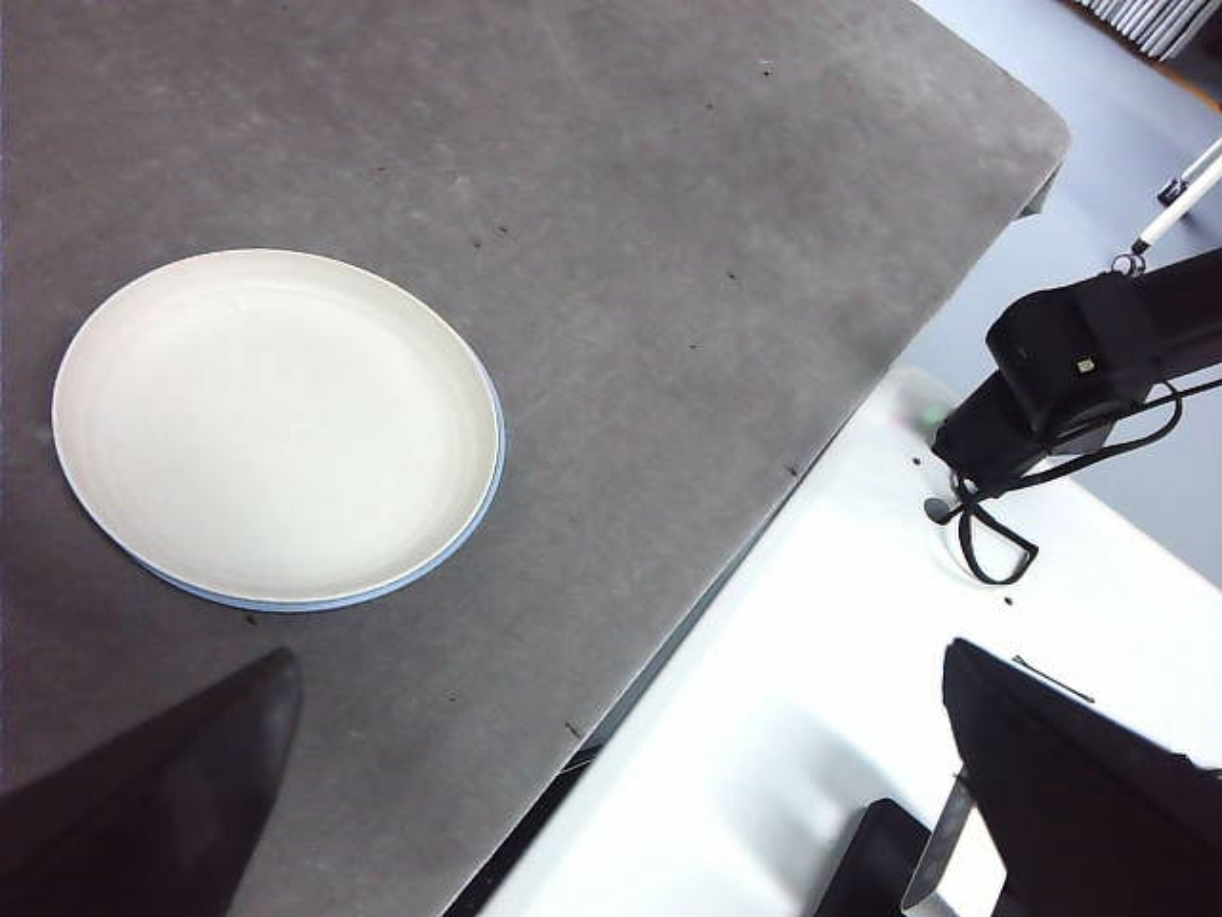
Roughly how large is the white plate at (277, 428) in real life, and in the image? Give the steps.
True span ≈ 21.3 cm
Opposite edges: (79, 331), (472, 528)
Span in pixels = √((472 - 79)² + (528 - 331)²) = 440 px
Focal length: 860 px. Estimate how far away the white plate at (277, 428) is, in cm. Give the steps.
Depth = focal length × true span / span in pixels = 860 × 21.3 / 440 = 41.6 cm
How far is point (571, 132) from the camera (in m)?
0.66
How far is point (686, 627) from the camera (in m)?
0.48
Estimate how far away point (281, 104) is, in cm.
57.9
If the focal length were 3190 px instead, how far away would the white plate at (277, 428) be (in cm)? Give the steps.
Depth = focal length × true span / span in pixels = 3190 × 21.3 / 440 = 154.4 cm
